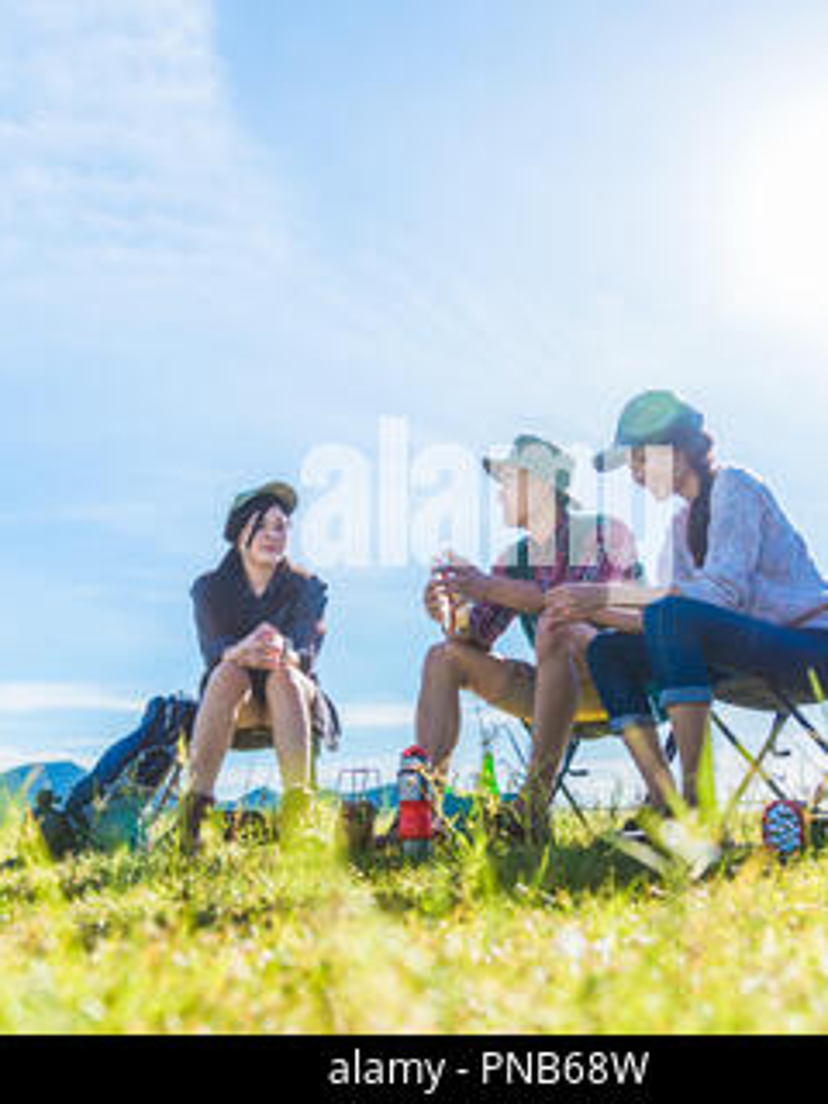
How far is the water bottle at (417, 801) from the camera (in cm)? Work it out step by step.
Opposite edges: (417, 746), (413, 857)
Physical span ≈ 35.6 cm
Span in pixels = √((417 - 413)² + (857 - 746)²) = 111 px
Focal length ≈ 1280 px
Distance from the camera = focal length × physical span / span in pixels = 1280 × 35.6 / 111 = 410.5 cm
